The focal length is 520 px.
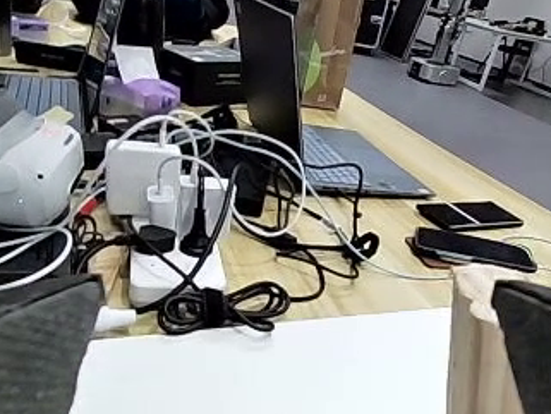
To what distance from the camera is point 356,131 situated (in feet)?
3.96

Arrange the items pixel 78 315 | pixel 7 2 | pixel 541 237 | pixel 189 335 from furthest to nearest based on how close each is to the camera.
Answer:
pixel 7 2 → pixel 541 237 → pixel 189 335 → pixel 78 315

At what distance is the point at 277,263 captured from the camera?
23.85 inches

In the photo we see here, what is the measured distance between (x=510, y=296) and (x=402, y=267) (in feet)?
1.89

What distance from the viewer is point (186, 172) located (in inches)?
22.80

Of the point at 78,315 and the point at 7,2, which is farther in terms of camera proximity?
the point at 7,2

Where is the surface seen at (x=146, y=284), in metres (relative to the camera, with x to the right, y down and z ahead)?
(-0.119, 0.072, 0.480)

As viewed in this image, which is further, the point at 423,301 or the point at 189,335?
the point at 423,301

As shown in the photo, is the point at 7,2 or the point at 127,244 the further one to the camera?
the point at 7,2

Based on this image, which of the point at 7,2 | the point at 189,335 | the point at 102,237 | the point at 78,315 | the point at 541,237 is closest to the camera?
the point at 78,315

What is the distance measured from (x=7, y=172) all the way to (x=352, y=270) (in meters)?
0.37

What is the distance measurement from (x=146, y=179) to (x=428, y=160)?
0.70m

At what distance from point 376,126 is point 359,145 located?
212mm

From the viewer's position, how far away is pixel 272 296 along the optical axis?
516 mm

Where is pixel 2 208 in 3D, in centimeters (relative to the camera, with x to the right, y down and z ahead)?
(-23.9, 0.4, 47.4)

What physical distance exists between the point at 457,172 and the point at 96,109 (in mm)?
678

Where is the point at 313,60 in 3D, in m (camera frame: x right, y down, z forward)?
(0.092, -0.345, 1.304)

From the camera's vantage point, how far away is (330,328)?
19.41 inches

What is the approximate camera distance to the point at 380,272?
628mm

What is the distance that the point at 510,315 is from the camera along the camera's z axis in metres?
0.09

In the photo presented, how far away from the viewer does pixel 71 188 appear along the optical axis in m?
0.53

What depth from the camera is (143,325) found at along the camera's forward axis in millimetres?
457

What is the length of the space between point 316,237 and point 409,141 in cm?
59.8
